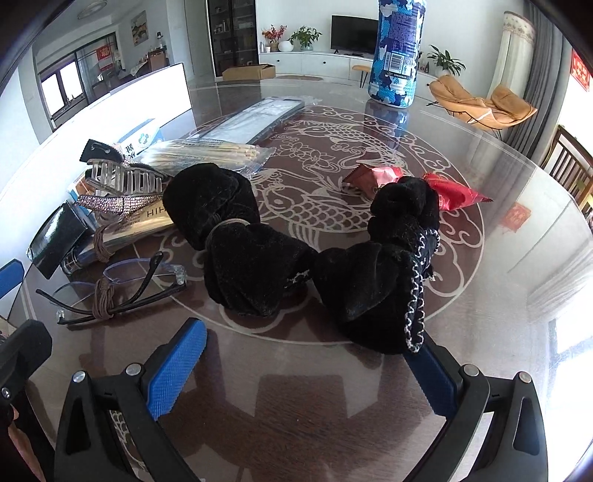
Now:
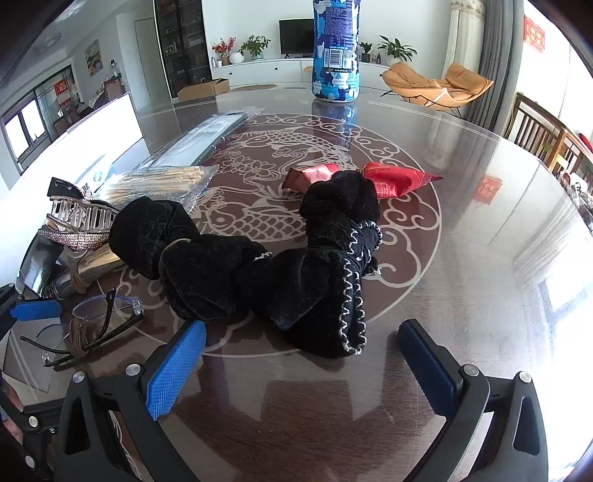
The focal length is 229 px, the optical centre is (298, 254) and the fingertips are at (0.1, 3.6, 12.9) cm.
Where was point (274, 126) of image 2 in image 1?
[331, 119]
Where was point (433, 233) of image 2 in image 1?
[476, 251]
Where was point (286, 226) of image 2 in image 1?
[345, 219]
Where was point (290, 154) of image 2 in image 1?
[348, 149]
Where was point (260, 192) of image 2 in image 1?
[319, 182]
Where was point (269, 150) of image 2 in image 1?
[328, 142]
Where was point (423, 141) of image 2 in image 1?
[461, 157]
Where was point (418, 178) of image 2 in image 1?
[471, 197]
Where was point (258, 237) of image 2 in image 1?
[318, 225]
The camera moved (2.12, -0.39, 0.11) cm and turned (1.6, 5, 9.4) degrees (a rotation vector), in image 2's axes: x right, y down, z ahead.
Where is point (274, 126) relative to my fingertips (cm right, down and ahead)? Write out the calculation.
In image 1: (331, 119)
Lens distortion: too large to triangulate
Depth by eye ~ 23.4 cm
Right of the camera ~ -2.8 cm
Down from the camera ~ -14.8 cm
From the fingertips = (right, down, depth) - fingertips = (-2.8, -14.8, 23.4) - (0.1, 3.6, 12.9) = (-2.9, -18.4, 10.5) cm
Between the fingers? no
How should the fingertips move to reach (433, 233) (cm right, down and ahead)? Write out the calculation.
In image 1: (476, 251)
Lens distortion: too large to triangulate
Depth by eye ~ 13.6 cm
Right of the camera ~ 9.2 cm
Down from the camera ~ -1.4 cm
From the fingertips = (right, down, depth) - fingertips = (9.2, -1.4, 13.6) - (0.1, 3.6, 12.9) = (9.1, -5.0, 0.7) cm
Between the fingers? no
